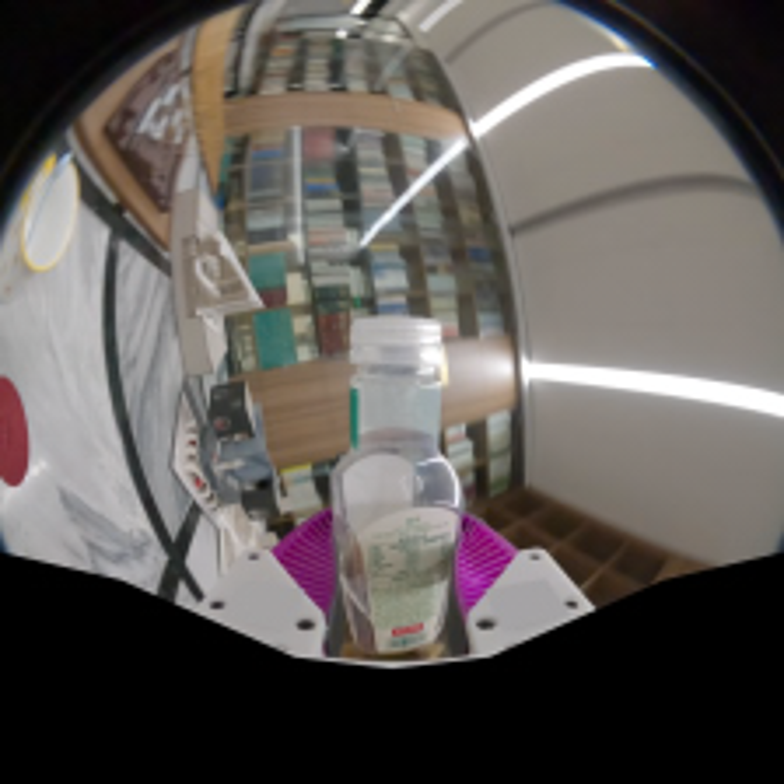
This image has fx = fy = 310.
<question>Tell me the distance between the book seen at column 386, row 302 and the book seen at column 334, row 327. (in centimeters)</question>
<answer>Approximately 48.0cm</answer>
